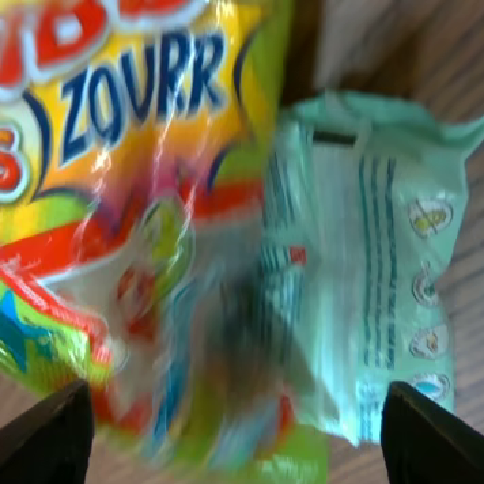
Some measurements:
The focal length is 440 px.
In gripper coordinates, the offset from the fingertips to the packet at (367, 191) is 3.2 cm to the right, 3.8 cm up and 3.2 cm forward.
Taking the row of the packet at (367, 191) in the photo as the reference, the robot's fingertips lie below it.
